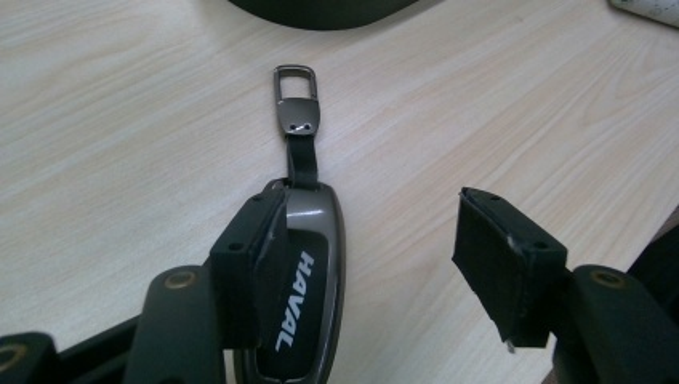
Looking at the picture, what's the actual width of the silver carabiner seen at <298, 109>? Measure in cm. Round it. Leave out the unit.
2

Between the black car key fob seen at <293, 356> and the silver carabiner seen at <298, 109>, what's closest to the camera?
black car key fob

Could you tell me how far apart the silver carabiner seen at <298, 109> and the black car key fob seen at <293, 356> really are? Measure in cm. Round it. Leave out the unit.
11

